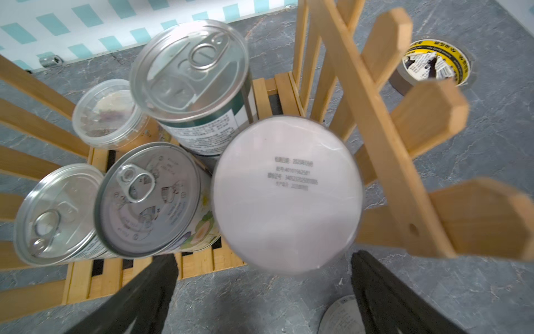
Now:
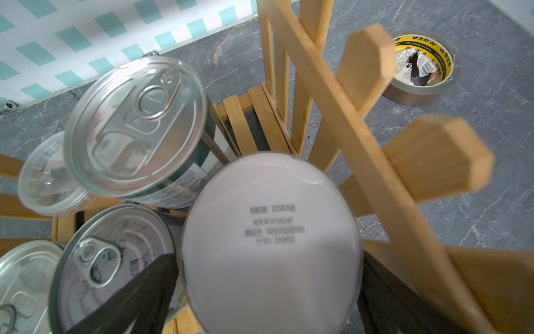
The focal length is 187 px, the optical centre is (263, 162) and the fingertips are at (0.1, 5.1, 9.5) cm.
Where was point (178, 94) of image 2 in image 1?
[225, 53]
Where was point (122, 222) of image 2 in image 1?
[159, 156]
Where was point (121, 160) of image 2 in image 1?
[172, 96]
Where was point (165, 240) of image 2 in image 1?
[193, 177]
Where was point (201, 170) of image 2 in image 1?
[234, 120]
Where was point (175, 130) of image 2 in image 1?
[219, 81]
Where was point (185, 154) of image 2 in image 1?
[226, 98]
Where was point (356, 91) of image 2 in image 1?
[375, 66]
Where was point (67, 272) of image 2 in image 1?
[109, 187]
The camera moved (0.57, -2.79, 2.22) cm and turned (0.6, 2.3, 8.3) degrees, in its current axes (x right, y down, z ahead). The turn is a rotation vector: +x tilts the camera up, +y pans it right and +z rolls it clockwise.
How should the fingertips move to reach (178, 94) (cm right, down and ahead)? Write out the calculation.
Same point in image 1: (225, 53)
Lens distortion: small, but non-square pixels can throw off triangulation
Depth ≈ 10.4 cm
Right of the camera ≈ -4.7 cm
Down from the camera ≈ -3.5 cm
From the fingertips = (right, down, depth) - fingertips = (-4.7, -3.5, 10.4) - (0.1, 5.1, 9.5) = (-4.8, -8.6, 0.9) cm
Between the fingers? no
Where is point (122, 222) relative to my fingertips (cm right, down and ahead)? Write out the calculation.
Same point in image 1: (159, 156)
Lens distortion: small
With the camera's turn undone = (159, 156) rotated by (-0.6, -2.3, -8.3) degrees = (149, 174)
Disparity in y = 174 - 222 = -48 px
Pixels from centre = 174 - 162 = 12 px
Depth = (focal length * move down - pixels from centre * move ahead) / disparity = (187 * (-2.79) - 12 * 2.22) / (-48) = (-521.73 - 26.64) / (-48) = -548.37 / (-48) = 11.4 cm
Right of the camera ≈ -8.6 cm
Down from the camera ≈ 3.5 cm
From the fingertips = (right, down, depth) - fingertips = (-8.6, 3.5, 11.4) - (0.1, 5.1, 9.5) = (-8.7, -1.6, 1.9) cm
Between the fingers? no
